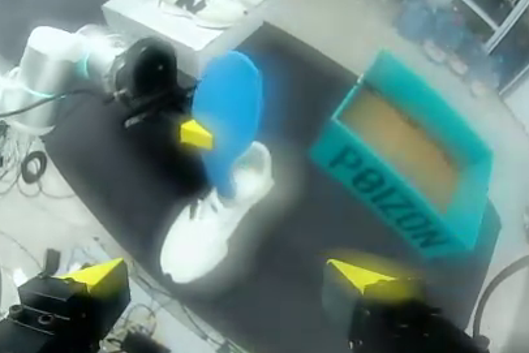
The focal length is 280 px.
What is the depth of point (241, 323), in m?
0.466
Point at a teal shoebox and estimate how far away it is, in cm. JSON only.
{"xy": [396, 145], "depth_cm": 60.4}
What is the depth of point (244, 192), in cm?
48.0
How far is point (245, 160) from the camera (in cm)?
49.8
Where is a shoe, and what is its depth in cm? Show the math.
Position in the image: (196, 245)
Opposite edges: (172, 281), (262, 145)
Span in pixels = sqrt((262 - 172)**2 + (281 - 145)**2) = 163 px
Actual span ~ 28.4 cm
Depth = focal length * actual span / span in pixels = 280 * 28.4 / 163 = 48.8 cm
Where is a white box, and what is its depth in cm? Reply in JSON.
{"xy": [200, 50], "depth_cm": 57.0}
